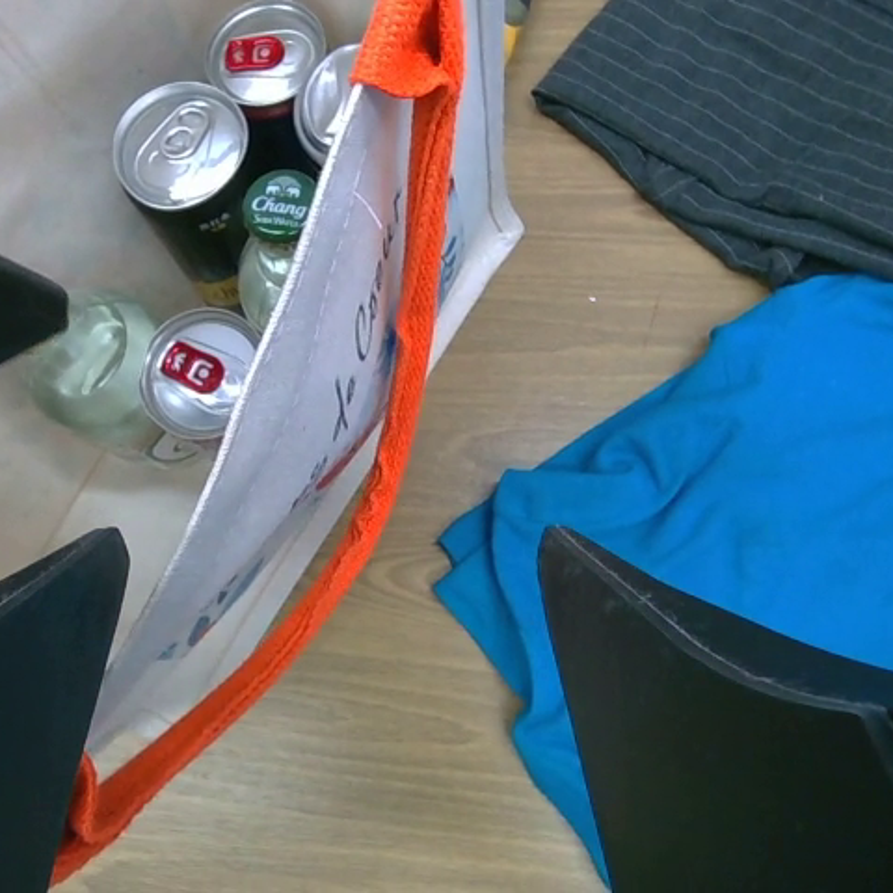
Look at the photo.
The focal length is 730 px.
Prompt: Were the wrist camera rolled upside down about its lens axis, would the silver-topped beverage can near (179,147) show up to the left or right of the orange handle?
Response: right

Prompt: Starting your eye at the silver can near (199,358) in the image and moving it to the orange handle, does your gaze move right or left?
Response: right

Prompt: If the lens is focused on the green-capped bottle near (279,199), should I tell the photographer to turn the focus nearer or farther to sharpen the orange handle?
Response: nearer

